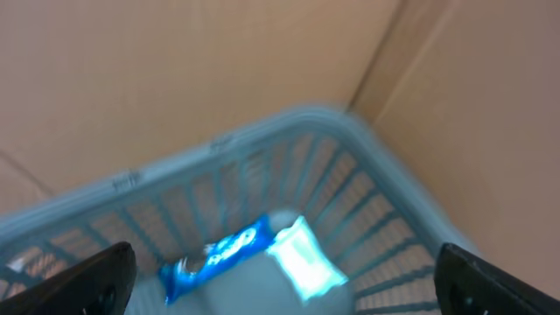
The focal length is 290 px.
Locate the blue Oreo packet relative to the gripper fingertips. Express the answer as x, y, z in cm on the camera axes x right, y down, z forward.
Answer: (-5.0, 10.5, 38.7)
